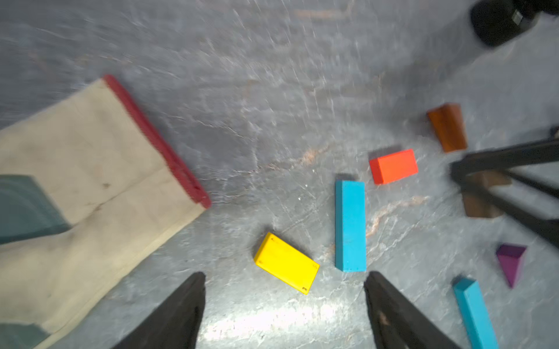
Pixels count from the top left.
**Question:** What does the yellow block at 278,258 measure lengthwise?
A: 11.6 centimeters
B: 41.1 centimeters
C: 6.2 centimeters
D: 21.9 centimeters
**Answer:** C

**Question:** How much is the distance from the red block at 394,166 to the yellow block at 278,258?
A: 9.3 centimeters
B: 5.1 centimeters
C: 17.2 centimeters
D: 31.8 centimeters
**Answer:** C

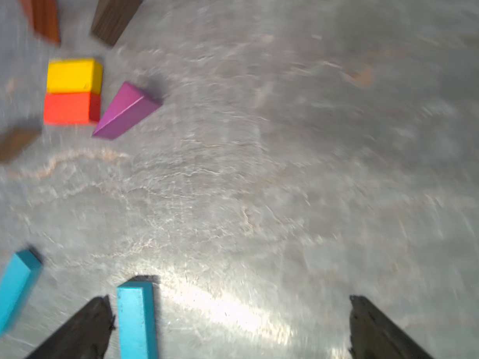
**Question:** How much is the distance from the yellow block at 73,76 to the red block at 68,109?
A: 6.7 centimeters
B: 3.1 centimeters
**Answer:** B

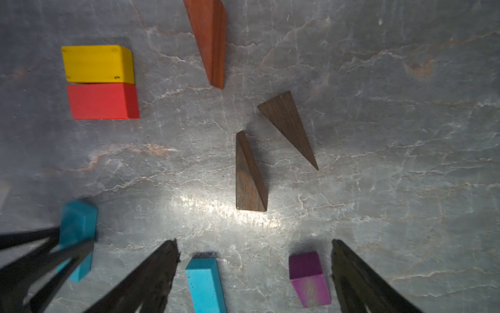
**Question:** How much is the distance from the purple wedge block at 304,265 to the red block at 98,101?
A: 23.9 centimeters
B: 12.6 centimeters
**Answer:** A

